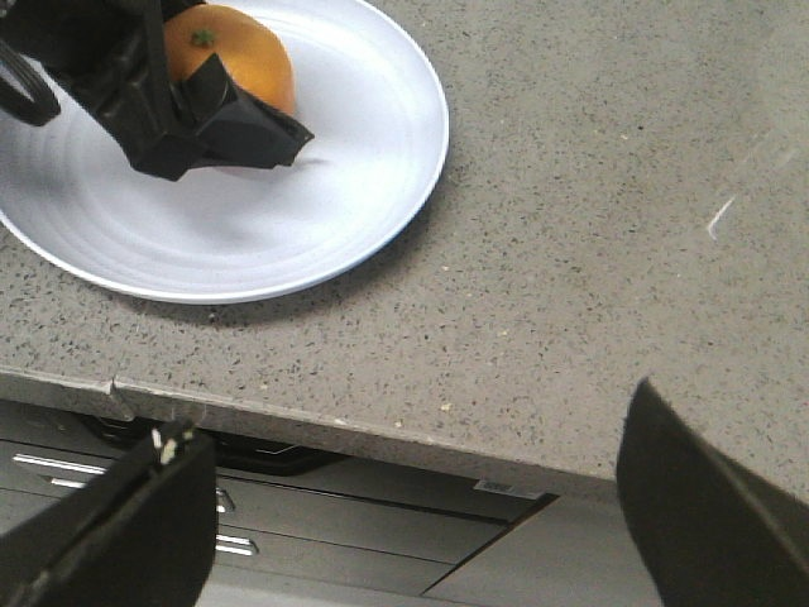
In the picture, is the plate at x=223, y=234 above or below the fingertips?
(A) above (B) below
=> A
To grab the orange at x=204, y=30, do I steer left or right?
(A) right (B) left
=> B
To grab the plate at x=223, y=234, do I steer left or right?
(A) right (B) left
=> B
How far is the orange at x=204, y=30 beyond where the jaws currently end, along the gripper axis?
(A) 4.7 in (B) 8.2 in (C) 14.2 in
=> B
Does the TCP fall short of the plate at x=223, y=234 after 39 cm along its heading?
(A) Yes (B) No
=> B
